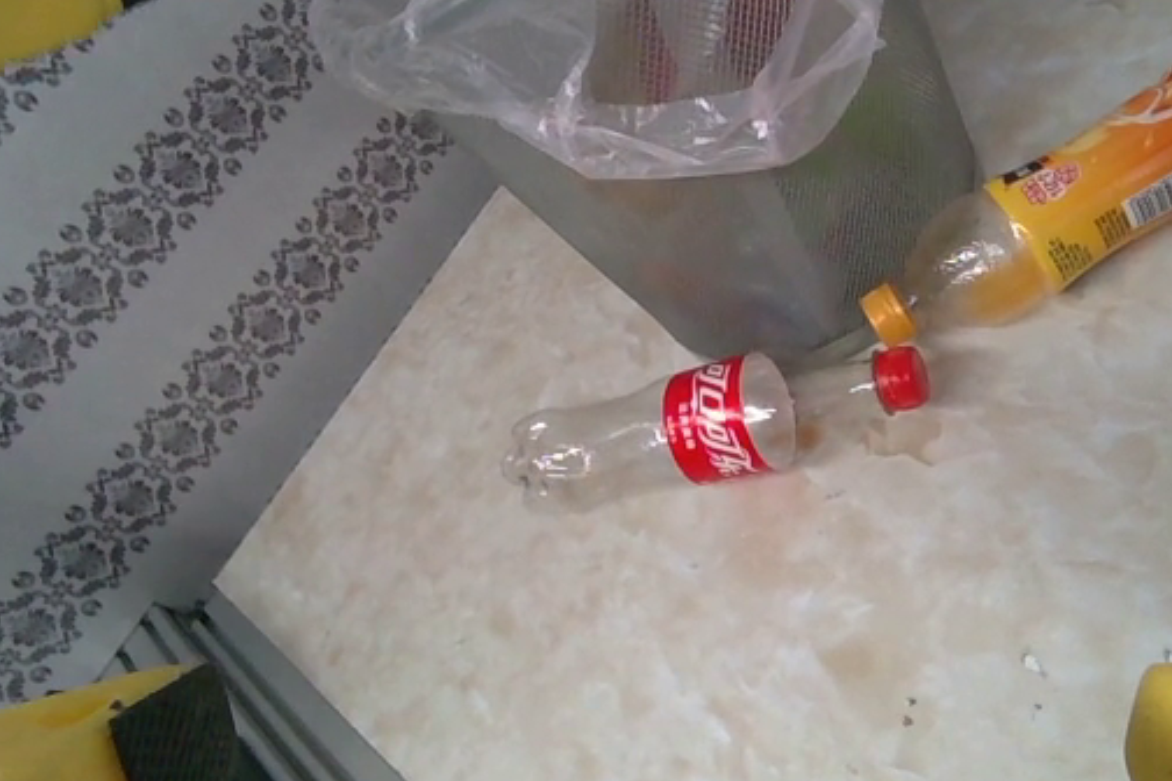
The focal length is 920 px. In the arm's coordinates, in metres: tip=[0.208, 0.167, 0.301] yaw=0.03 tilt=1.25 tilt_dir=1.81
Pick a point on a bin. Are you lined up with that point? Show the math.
Bin: at (861, 173)
Going straight down, the gripper lands: below the image
Gap right in the image ≈ -0.013 m
Gap up in the image ≈ 0.323 m
Image right, in the arm's axes = (cos(yaw), sin(yaw)) = (cos(0.03), sin(0.03)) = (1.000, 0.030)
Image up, in the arm's axes = (-sin(yaw), cos(yaw)) = (-0.030, 1.000)
Move = gap right × image right + gap up × image up = -0.013 × (1.000, 0.030) + 0.323 × (-0.030, 1.000) = (-0.023, 0.323) m
New position = tip + move = (0.208, 0.167) + (-0.023, 0.323) = (0.185, 0.490) m
Length of the move = √((-0.023)² + 0.323²) = 0.324 m
Lined up (within 0.02 m)? 0.324 ≥ 0.02, so no
